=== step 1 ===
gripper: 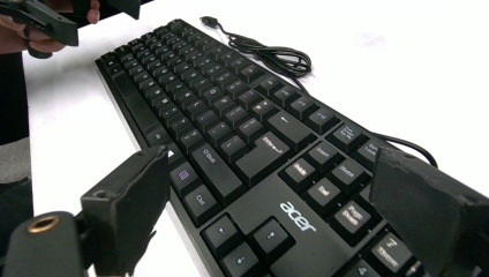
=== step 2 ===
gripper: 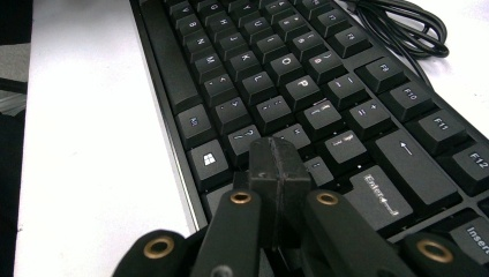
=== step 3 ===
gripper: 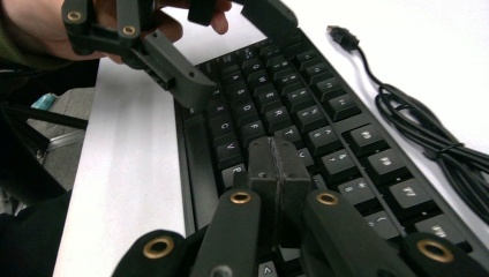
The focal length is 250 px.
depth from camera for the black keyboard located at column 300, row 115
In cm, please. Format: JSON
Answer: {"answer_cm": 16.4}
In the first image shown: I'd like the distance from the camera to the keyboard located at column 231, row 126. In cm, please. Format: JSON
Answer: {"answer_cm": 19.1}
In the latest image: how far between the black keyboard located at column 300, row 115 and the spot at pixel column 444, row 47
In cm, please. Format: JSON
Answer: {"answer_cm": 14.8}
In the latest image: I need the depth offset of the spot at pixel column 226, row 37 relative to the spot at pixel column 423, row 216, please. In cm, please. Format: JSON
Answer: {"answer_cm": 16.5}
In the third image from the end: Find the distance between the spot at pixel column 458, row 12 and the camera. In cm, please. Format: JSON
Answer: {"answer_cm": 26.5}
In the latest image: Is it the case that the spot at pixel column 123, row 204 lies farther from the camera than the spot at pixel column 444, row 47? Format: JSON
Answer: {"answer": false}
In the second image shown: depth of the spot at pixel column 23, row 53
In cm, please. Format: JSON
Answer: {"answer_cm": 129.1}
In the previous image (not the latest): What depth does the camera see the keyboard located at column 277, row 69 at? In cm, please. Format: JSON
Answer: {"answer_cm": 13.7}
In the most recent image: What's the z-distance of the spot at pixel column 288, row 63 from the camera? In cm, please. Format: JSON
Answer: {"answer_cm": 20.1}
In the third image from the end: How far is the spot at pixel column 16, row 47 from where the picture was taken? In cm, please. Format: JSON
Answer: {"answer_cm": 30.3}
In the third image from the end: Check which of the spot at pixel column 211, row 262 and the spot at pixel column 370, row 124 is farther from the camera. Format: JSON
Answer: {"answer": "spot at pixel column 370, row 124"}
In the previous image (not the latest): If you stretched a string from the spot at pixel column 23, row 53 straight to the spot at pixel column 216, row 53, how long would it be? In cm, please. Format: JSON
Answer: {"answer_cm": 164.0}
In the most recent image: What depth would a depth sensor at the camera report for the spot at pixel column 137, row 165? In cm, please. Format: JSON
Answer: {"answer_cm": 19.5}
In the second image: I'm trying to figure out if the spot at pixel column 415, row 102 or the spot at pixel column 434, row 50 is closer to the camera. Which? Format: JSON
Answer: {"answer": "spot at pixel column 415, row 102"}
